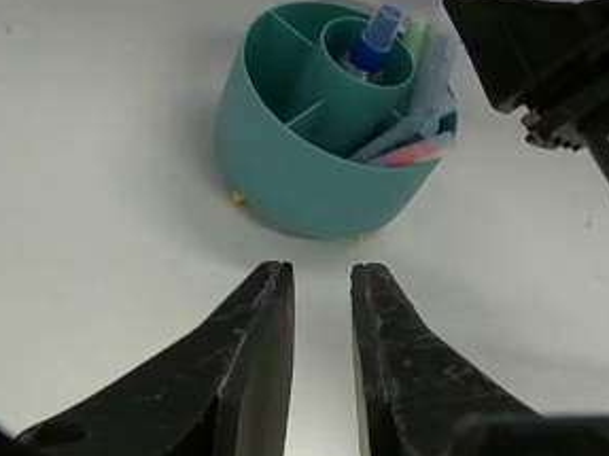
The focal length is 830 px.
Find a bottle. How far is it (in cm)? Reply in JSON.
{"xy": [368, 58], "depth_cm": 50.9}
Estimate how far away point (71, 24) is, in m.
0.595
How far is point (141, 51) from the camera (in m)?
0.606
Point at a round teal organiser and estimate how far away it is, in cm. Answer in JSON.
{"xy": [272, 132], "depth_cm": 48.9}
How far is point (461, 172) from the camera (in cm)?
66.2
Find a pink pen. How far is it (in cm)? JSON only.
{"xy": [423, 151], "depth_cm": 52.3}
